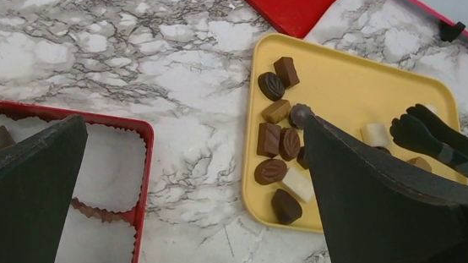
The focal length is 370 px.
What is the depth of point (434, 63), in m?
0.538
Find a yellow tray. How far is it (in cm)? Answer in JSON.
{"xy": [358, 91], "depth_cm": 47.1}
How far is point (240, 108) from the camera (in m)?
0.413
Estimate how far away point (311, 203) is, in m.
0.397
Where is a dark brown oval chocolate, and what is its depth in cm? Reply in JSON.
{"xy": [288, 134], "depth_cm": 40.0}
